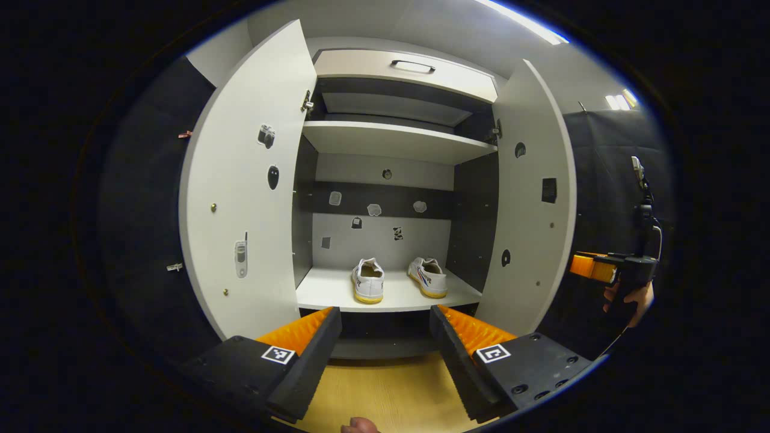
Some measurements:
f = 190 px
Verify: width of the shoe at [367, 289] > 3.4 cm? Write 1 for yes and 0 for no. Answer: 1
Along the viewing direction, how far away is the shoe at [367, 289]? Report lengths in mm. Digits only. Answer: 418
